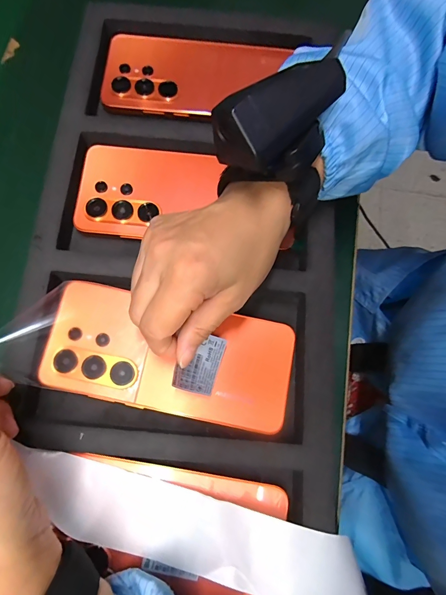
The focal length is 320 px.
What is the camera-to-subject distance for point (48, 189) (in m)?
0.240

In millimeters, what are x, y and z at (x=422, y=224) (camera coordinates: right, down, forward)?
(661, -238, 1137)

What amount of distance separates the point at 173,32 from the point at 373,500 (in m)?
0.492

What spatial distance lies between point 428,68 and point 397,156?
0.156 feet

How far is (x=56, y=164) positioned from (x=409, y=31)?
0.249 m

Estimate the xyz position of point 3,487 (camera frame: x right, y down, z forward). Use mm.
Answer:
(-94, 81, 126)

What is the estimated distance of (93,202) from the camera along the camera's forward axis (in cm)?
24.4

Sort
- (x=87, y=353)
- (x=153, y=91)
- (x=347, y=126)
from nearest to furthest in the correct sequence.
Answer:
1. (x=347, y=126)
2. (x=87, y=353)
3. (x=153, y=91)

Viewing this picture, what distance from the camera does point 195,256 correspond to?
166 millimetres

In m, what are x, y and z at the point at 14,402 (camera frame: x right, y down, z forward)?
(-0.143, 0.072, 0.204)

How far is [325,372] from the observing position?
221 millimetres

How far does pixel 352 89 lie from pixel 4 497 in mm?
268

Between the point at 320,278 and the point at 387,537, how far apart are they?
0.982 feet

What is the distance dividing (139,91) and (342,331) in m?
0.276

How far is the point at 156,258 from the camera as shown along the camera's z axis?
176 millimetres

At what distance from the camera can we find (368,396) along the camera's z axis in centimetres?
34.9

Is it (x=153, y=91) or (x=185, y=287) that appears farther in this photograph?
(x=153, y=91)

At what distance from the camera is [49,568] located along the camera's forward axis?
13.3 centimetres

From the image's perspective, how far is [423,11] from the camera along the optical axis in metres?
0.200

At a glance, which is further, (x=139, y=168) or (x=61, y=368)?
(x=139, y=168)

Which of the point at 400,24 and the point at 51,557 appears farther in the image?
the point at 400,24

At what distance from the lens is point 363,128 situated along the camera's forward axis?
195 mm

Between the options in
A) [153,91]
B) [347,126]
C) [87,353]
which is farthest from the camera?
[153,91]
